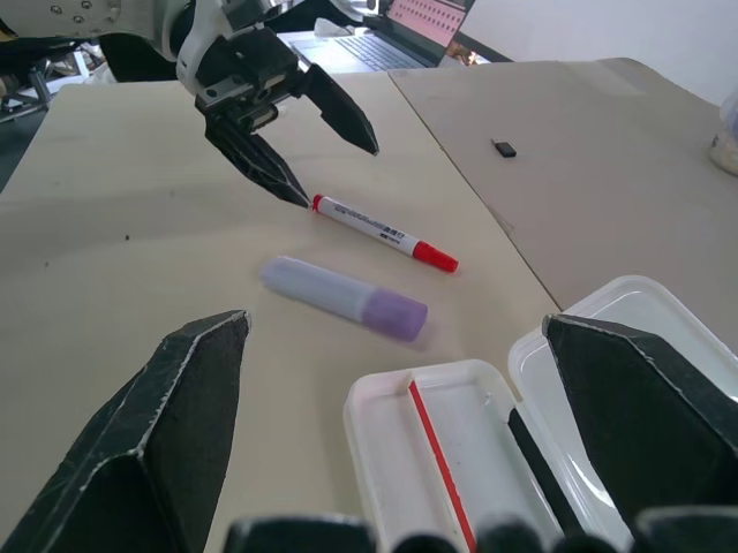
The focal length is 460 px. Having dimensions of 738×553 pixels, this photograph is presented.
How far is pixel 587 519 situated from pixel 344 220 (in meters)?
0.245

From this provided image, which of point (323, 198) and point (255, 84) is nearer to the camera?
point (255, 84)

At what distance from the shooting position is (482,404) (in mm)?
245

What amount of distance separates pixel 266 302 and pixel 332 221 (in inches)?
3.89

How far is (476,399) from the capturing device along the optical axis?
0.247 metres

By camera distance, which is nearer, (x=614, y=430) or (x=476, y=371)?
(x=614, y=430)

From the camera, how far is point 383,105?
0.536 metres

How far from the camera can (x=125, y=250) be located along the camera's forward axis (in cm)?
32.3

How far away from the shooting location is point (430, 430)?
230mm

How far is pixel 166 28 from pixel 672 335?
1.047 feet

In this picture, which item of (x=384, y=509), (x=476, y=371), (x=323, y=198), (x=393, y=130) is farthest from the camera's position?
(x=393, y=130)

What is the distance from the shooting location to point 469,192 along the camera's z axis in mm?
407

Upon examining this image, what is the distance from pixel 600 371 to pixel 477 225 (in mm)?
300

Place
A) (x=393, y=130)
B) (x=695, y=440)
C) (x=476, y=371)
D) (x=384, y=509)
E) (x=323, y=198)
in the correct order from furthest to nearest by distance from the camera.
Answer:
(x=393, y=130) → (x=323, y=198) → (x=476, y=371) → (x=384, y=509) → (x=695, y=440)

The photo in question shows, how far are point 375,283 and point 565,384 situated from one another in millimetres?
225

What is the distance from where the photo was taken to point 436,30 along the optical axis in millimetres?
1051

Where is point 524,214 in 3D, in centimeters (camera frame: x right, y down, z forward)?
(13.4, -5.2, 38.7)

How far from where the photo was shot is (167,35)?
274mm

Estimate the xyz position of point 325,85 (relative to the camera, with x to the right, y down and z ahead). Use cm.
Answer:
(-2.6, -12.6, 30.0)

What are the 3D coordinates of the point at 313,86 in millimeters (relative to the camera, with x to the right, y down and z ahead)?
(-35, -126, 303)

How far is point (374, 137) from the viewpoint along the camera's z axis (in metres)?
0.321

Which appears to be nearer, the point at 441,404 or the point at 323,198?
the point at 441,404
